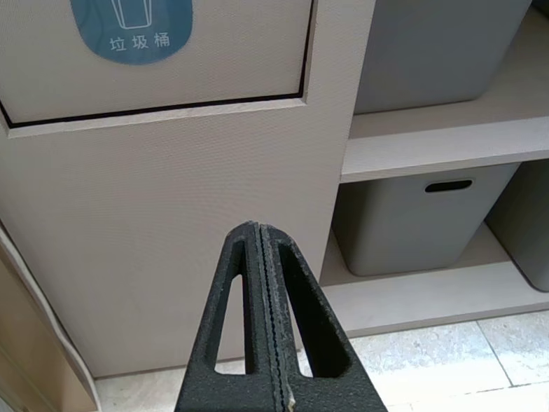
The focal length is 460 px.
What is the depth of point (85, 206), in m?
0.55
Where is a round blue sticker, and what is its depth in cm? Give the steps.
Position in the image: (136, 30)
Edges: (80, 32), (190, 32)
Apparent size = 190 − 80 = 110 px
True size ≈ 9.8 cm
Distance = focal length × true size ÷ apparent size = 460 × 9.8 ÷ 110 = 41.0 cm
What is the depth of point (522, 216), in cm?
90.3
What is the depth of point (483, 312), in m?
0.90
